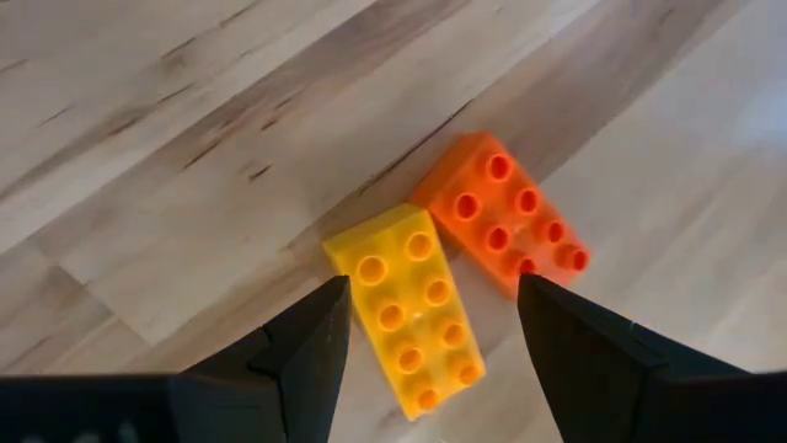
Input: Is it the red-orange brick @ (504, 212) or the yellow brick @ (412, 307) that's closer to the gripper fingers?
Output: The yellow brick
